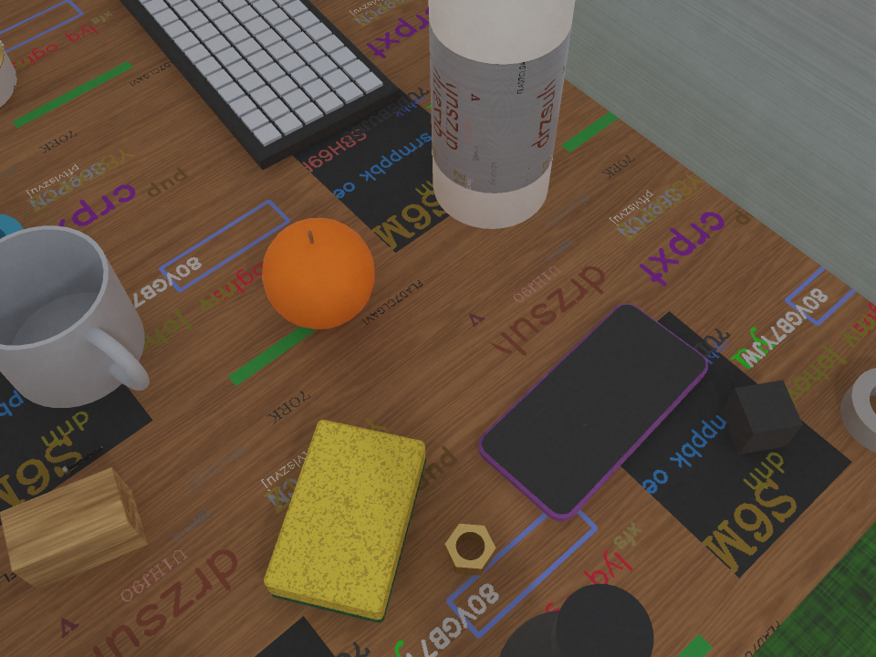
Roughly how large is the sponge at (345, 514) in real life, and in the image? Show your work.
Real span ≈ 10.6 cm
Edges: (321, 607), (368, 430)
Apparent span = √((368 - 321)² + (607 - 430)²) = 183 px
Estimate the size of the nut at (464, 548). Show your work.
Real span ≈ 2.9 cm
Edges: (445, 547), (495, 551)
Apparent span = √((495 - 445)² + (551 - 547)²) = 50 px
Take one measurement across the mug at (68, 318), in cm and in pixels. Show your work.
Real span ≈ 11.5 cm
Edges: (60, 227), (77, 405)
Apparent span = √((77 - 60)² + (405 - 227)²) = 179 px
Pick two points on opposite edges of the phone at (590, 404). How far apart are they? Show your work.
Real span ≈ 7.3 cm
Edges: (552, 368), (636, 447)
Apparent span = √((636 - 552)² + (447 - 368)²) = 115 px
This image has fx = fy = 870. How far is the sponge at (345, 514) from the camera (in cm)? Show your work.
Distance from the camera = focal length × real span / apparent span = 870 × 10.6 / 183 = 50.4 cm
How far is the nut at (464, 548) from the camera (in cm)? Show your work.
Distance from the camera = focal length × real span / apparent span = 870 × 2.9 / 50 = 50.5 cm
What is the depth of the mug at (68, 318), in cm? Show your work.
Distance from the camera = focal length × real span / apparent span = 870 × 11.5 / 179 = 55.9 cm
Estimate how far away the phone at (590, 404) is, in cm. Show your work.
Distance from the camera = focal length × real span / apparent span = 870 × 7.3 / 115 = 55.2 cm
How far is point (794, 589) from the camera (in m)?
0.504
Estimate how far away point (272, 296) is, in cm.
56.4
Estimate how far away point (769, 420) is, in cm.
52.7
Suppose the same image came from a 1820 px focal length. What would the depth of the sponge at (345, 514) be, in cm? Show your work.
Distance from the camera = focal length × real span / apparent span = 1820 × 10.6 / 183 = 105.4 cm
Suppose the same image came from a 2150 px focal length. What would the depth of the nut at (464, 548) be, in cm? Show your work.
Distance from the camera = focal length × real span / apparent span = 2150 × 2.9 / 50 = 124.7 cm
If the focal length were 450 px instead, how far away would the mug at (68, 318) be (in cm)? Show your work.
Distance from the camera = focal length × real span / apparent span = 450 × 11.5 / 179 = 28.9 cm
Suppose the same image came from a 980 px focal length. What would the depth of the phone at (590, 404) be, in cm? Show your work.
Distance from the camera = focal length × real span / apparent span = 980 × 7.3 / 115 = 62.2 cm
